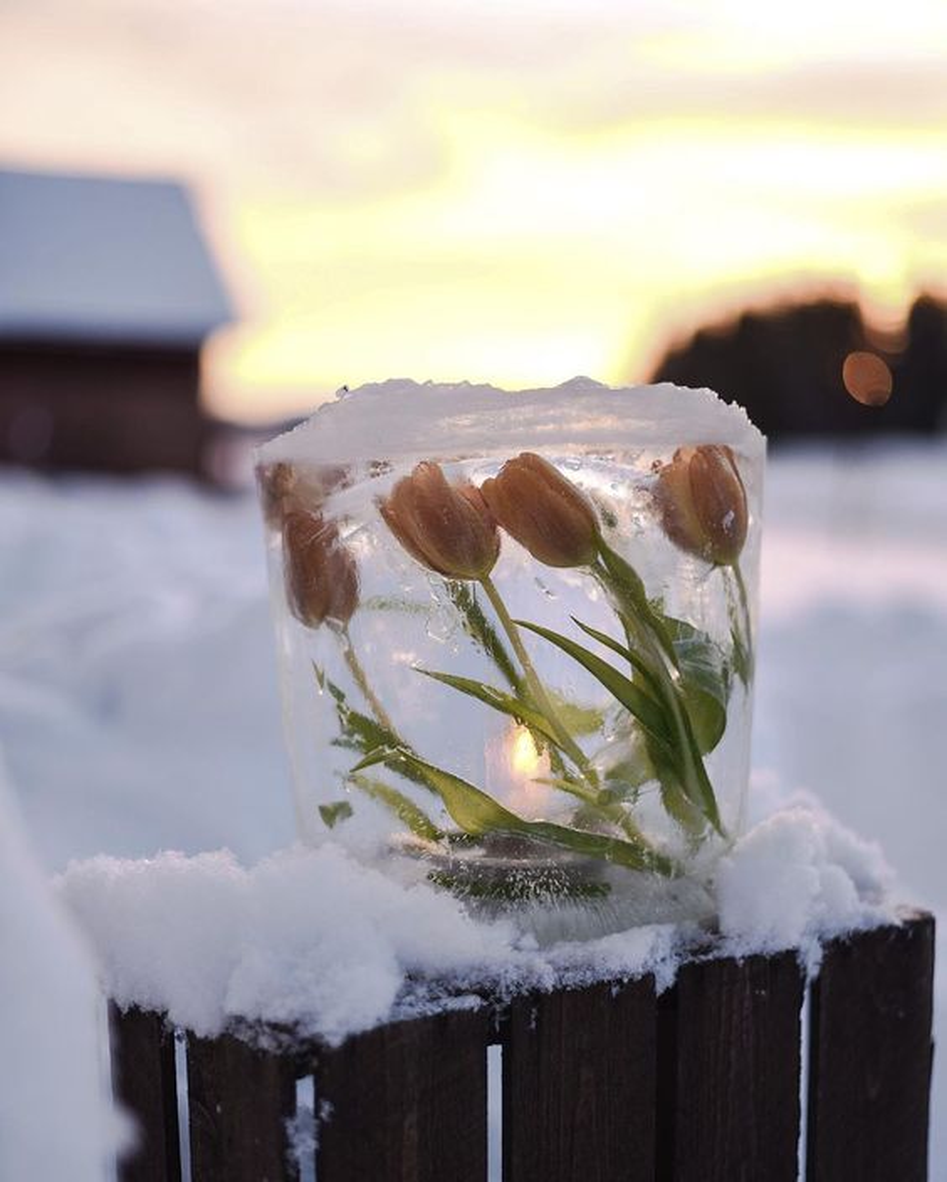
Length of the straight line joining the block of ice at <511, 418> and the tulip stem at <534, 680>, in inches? 4.6 in or so.
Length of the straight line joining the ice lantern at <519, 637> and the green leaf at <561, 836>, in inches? 3.6 in or so.
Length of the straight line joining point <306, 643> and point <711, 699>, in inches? 7.5 in or so.
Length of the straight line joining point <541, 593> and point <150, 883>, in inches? 8.8 in or so.
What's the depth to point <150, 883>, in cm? Roughly 93.2 cm from the viewpoint.
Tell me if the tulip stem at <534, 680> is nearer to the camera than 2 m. yes
